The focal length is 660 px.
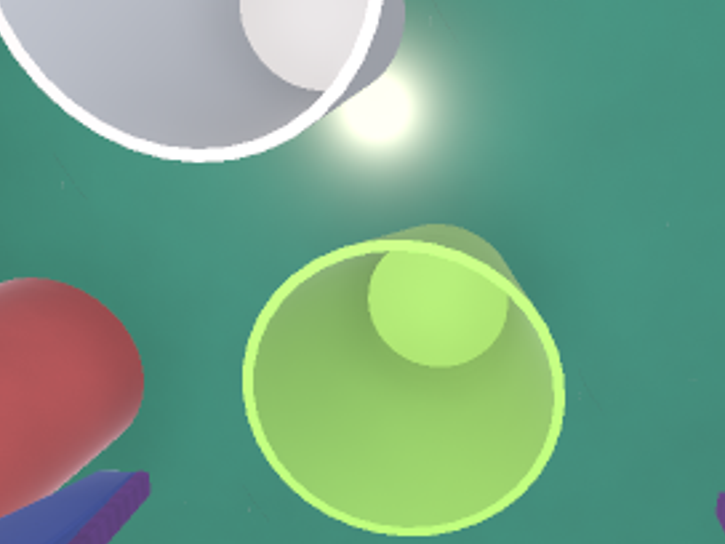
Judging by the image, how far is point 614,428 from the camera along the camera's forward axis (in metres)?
0.28

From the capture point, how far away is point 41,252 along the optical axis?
1.021 feet

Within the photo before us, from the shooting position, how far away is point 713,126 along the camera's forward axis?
23.6 cm

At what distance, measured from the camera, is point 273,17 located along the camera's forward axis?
0.854 ft

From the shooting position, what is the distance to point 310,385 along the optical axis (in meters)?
0.23

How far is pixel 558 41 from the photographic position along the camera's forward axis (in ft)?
0.79

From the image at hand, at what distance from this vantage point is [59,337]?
28.1 cm

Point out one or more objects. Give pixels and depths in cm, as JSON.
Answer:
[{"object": "cup", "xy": [406, 382], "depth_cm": 26.9}]

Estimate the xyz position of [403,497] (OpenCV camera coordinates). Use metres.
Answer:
(0.014, 0.072, 0.211)

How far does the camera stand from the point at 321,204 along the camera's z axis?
0.915 ft
